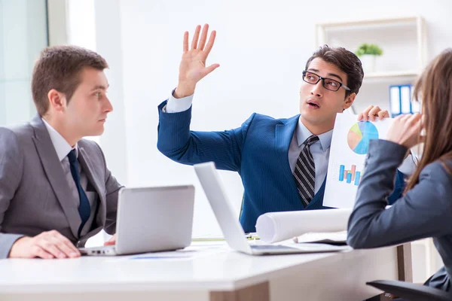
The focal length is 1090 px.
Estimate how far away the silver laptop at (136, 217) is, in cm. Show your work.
Opposite edges: (78, 249), (190, 243)
Real size ≈ 27.2 cm
Size in the image = √((190 − 78)² + (249 − 243)²) = 112 px
Distance from the camera = focal length × real size ÷ size in the image = 1090 × 27.2 ÷ 112 = 264.7 cm
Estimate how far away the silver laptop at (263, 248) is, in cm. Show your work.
Opposite edges: (198, 164), (336, 251)
Real size ≈ 38.1 cm
Size in the image = √((336 − 198)² + (251 − 164)²) = 163 px
Distance from the camera = focal length × real size ÷ size in the image = 1090 × 38.1 ÷ 163 = 254.8 cm
